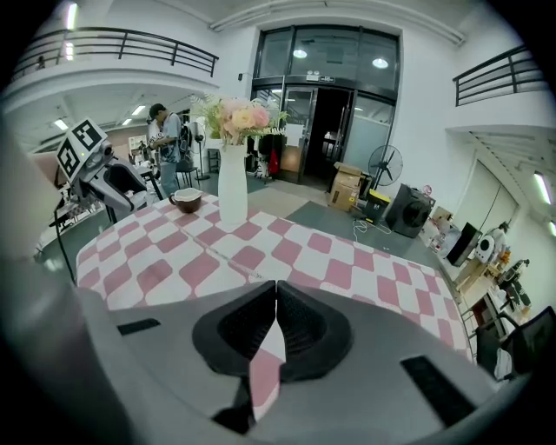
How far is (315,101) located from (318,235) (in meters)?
3.345

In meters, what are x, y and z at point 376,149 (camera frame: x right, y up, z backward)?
(2.059, 1.476, -2.235)

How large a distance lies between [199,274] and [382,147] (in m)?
3.382

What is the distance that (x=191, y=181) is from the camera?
2.807 metres

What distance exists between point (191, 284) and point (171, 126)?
2011 millimetres

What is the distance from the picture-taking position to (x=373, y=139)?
87.06 inches

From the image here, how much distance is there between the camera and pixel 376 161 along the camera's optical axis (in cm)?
225.2

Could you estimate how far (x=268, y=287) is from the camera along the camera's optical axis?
0.097m

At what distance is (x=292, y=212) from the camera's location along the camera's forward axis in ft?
6.911

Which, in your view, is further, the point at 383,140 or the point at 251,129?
the point at 383,140

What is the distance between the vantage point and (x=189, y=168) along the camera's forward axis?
84.10 inches

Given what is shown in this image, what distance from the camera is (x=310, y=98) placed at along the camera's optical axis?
7.603 feet

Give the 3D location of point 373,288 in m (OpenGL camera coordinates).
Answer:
(0.225, -0.166, -0.253)

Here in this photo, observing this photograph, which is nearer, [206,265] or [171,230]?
[206,265]

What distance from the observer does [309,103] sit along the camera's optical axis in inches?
94.13

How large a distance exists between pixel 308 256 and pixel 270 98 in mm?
3784

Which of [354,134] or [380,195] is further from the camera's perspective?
[354,134]

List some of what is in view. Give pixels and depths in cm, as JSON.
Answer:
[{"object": "flowers", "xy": [236, 117], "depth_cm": 20.8}, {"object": "vase", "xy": [232, 191], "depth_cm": 36.0}, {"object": "cup", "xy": [186, 200], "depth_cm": 39.6}]
